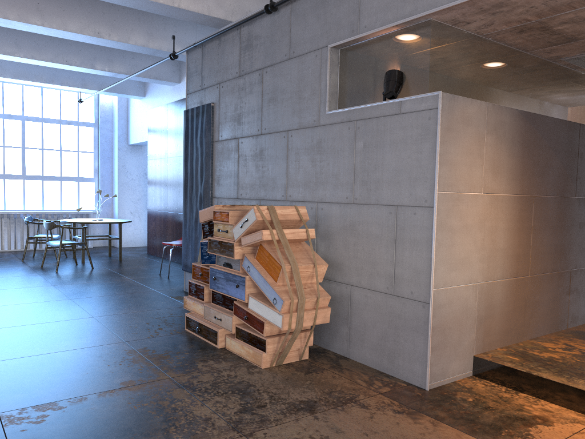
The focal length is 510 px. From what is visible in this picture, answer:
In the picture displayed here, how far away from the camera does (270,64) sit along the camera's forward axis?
5258mm

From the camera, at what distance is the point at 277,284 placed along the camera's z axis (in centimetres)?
400

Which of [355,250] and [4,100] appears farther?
[4,100]

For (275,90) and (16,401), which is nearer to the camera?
(16,401)

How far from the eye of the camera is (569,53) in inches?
177

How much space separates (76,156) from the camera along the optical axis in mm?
12074

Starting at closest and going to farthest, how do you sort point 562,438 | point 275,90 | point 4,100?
point 562,438 < point 275,90 < point 4,100

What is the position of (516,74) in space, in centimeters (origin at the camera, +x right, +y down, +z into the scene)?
(177, -137, 443)

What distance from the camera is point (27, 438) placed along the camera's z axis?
282 centimetres

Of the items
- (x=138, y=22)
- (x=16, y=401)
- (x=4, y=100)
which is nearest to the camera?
(x=16, y=401)

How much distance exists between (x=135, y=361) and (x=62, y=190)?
30.2ft

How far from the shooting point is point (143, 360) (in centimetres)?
416

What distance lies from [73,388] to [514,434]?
2.93m

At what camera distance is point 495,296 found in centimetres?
414

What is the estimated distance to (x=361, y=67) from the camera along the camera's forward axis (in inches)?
170

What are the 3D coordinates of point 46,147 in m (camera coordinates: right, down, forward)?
(-6.17, -1.91, 11.67)

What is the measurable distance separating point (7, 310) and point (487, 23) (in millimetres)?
5706

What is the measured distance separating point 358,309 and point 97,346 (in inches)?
92.7

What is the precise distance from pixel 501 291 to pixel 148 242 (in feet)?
28.7

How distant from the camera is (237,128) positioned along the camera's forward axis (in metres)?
5.84

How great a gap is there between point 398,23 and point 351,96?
0.79 meters

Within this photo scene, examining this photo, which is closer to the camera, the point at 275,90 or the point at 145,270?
the point at 275,90

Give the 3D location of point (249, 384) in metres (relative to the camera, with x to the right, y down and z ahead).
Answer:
(-0.47, 1.13, 3.70)
